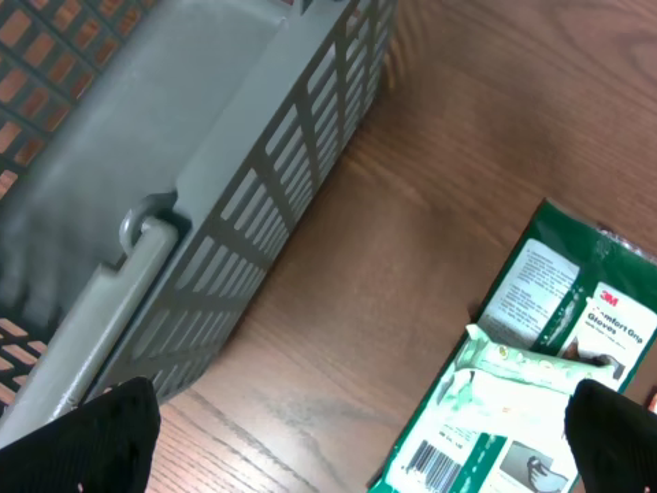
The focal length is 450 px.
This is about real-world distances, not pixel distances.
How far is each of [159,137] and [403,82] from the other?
23.8 centimetres

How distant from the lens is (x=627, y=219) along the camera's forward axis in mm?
389

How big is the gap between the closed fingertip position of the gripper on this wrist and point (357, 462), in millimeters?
313

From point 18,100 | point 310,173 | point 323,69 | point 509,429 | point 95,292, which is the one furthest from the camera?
point 18,100

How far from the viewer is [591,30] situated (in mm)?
431

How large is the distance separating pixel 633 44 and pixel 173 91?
45.7 centimetres

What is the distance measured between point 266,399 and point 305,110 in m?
0.265

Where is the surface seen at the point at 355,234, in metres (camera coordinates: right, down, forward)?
(0.025, -0.011, 0.409)

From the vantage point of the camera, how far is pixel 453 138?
420 mm

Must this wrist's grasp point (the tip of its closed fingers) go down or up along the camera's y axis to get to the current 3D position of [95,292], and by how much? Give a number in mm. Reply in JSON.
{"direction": "up", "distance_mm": 20}

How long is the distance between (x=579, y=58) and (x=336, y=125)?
0.297m

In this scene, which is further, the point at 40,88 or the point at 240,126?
the point at 40,88

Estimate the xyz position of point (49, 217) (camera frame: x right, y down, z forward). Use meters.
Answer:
(-0.250, -0.026, 0.415)

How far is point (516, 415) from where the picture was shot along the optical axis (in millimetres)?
332

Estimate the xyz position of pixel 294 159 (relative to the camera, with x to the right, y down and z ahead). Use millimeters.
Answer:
(-18, -48, 250)

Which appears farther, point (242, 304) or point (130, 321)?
point (242, 304)

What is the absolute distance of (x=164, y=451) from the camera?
38.8 cm

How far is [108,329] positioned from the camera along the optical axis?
0.448ft

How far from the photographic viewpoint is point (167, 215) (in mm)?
144

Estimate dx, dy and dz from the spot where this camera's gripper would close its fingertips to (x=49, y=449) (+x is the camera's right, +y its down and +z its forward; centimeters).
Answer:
(-4.7, -0.3, -2.6)

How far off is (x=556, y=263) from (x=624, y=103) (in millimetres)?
183

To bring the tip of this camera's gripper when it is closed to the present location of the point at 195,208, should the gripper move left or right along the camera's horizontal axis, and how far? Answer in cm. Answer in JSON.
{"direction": "left", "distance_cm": 4.7}

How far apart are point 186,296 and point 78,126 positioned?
31.1cm

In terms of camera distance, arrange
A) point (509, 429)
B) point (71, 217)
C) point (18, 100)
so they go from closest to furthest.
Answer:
point (509, 429), point (18, 100), point (71, 217)

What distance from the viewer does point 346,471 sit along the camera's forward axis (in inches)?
14.56

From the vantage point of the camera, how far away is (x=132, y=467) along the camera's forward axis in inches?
3.61

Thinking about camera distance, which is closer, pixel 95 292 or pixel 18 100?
pixel 95 292
